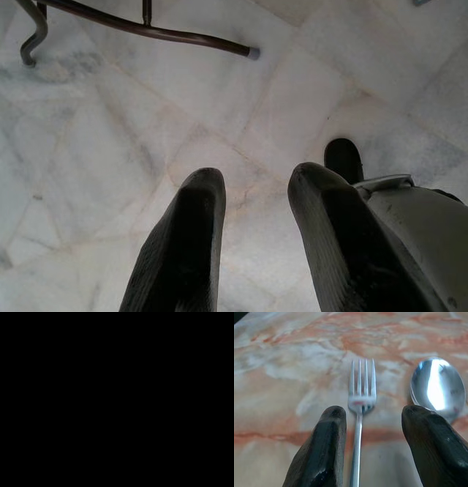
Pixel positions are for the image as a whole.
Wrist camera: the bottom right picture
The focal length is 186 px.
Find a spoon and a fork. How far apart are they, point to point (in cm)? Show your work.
Spoon: at (437, 387), depth ~ 12.4 cm
Fork: at (362, 401), depth ~ 14.4 cm
Gap across the image ~ 5.0 cm
Depth gap = 14.4 - 12.4 = 2.0 cm
Distance = sqrt(gap across the image**2 + depth gap**2) = sqrt(5.0**2 + 2.0**2) = 5.4 cm
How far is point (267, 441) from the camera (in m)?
0.13
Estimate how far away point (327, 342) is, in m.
0.22
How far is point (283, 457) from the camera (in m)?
0.12
